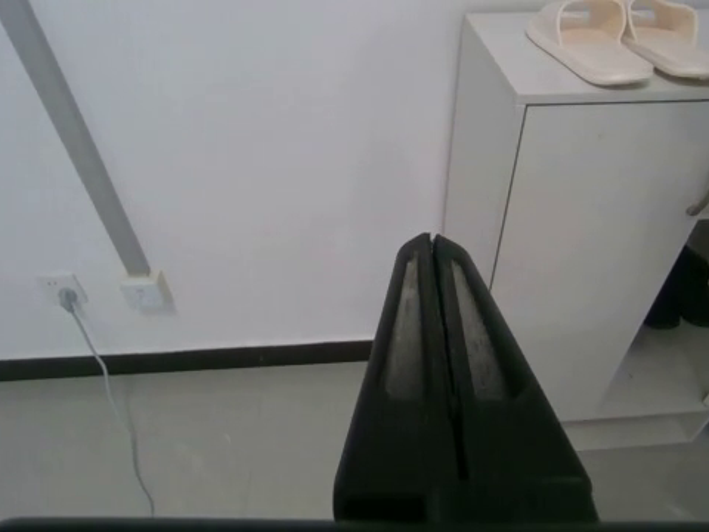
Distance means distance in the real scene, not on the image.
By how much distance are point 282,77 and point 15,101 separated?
34.6 centimetres

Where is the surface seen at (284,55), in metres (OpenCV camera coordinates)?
(-0.090, -0.271, 0.633)

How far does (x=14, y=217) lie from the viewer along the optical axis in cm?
77.7

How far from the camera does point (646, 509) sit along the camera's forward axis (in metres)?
0.83

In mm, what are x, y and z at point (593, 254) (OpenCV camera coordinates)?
(271, -13, 533)

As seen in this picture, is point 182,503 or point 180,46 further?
point 182,503

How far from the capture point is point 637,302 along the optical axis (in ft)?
1.95

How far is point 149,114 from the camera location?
2.226ft

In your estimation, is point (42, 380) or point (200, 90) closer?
point (200, 90)

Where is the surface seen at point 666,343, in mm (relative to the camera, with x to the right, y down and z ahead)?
(604, 150, 890)

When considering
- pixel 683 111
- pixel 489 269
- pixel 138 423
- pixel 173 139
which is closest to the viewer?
pixel 683 111

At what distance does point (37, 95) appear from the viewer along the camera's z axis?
645mm

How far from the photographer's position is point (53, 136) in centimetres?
69.2

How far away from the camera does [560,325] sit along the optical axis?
617mm

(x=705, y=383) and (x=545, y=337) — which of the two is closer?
(x=545, y=337)

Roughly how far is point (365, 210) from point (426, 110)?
0.620ft

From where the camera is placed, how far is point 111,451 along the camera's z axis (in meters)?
0.93

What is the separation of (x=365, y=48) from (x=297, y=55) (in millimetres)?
88

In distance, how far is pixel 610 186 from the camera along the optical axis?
1.546 feet

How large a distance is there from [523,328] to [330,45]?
44.2cm

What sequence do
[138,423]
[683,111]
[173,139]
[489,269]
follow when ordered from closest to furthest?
[683,111], [489,269], [173,139], [138,423]

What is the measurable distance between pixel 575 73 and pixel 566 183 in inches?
4.02

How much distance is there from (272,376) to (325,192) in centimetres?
43.9
